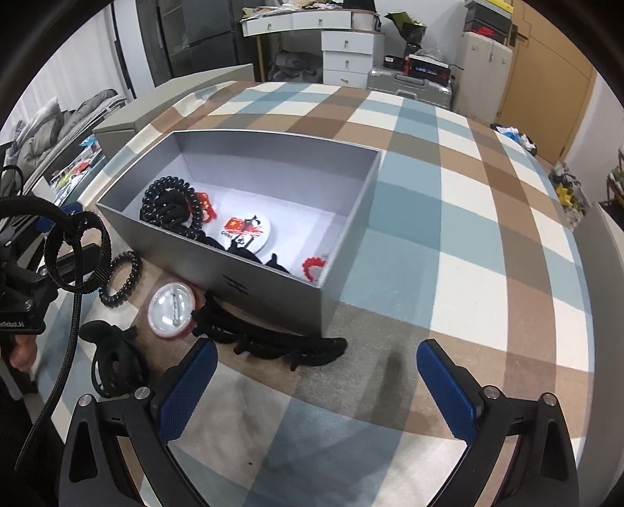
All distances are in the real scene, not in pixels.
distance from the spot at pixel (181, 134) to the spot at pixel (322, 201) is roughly 140 mm
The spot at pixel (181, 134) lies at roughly 159 mm from the camera.
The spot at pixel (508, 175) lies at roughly 229 mm from the camera.
